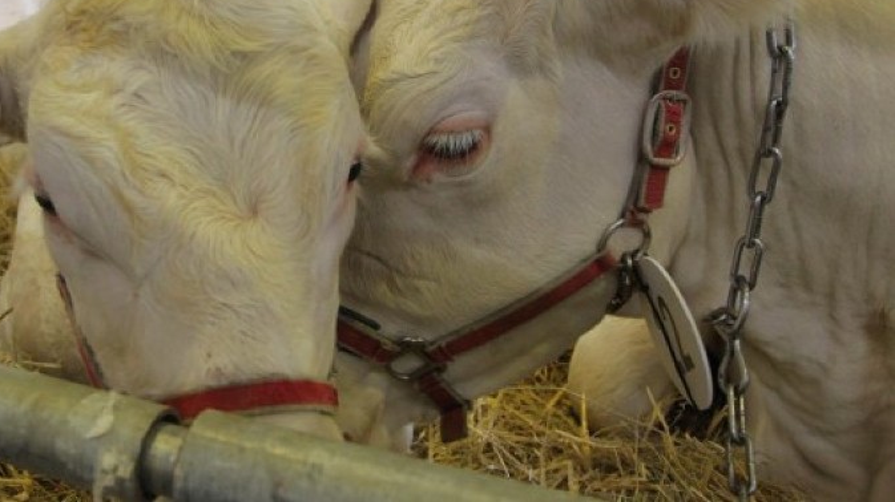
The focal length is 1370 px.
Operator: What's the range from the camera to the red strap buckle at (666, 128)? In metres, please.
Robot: 0.832m
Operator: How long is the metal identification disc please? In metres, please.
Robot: 0.104m
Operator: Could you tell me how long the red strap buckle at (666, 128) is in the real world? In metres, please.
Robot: 0.047m
